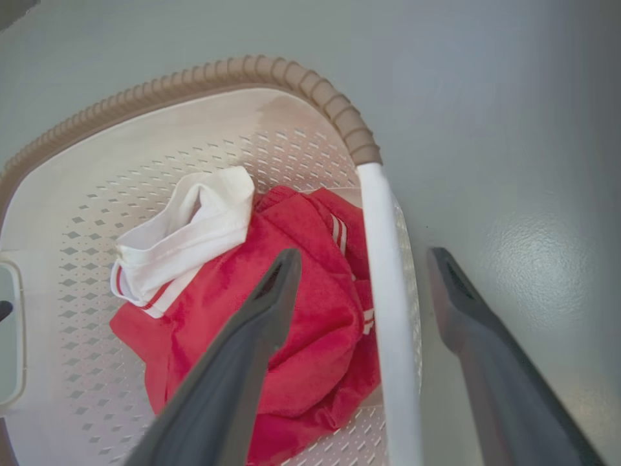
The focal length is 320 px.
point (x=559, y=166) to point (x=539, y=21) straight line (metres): 0.11
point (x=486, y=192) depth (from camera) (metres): 0.22
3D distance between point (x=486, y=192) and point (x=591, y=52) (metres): 0.12
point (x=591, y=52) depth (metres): 0.19
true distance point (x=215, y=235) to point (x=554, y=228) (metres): 0.23
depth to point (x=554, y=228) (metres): 0.20
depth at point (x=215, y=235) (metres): 0.20
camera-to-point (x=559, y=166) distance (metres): 0.20
